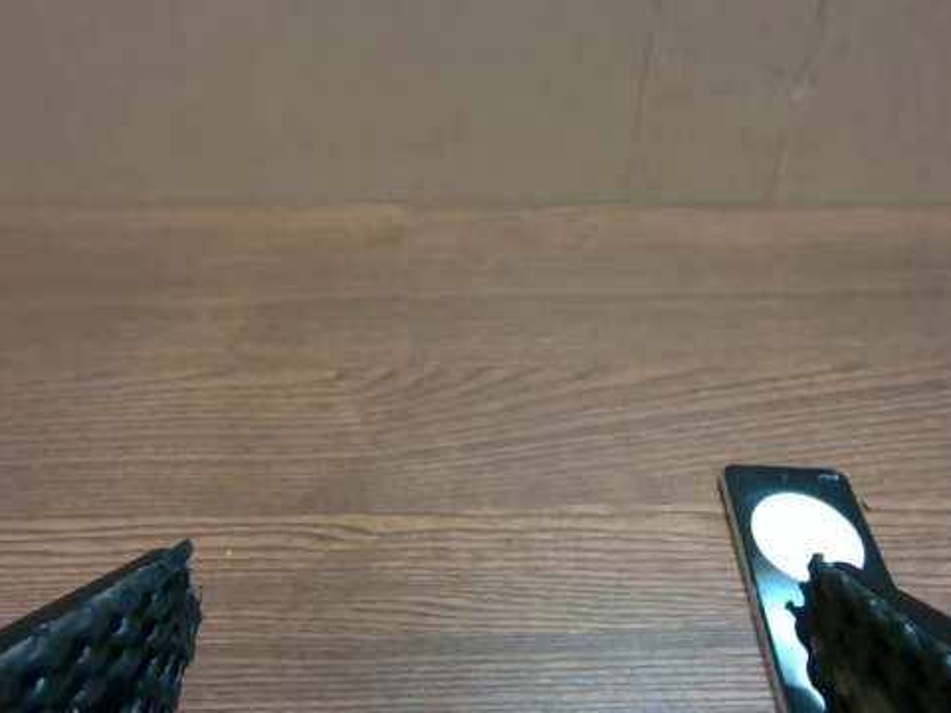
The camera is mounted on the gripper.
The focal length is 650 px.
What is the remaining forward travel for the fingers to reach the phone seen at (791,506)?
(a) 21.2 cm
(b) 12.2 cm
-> a
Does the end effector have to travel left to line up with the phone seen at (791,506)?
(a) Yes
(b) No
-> b
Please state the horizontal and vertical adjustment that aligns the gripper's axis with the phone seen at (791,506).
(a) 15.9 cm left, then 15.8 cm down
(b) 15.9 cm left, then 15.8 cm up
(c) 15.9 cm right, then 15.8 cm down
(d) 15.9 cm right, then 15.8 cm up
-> c
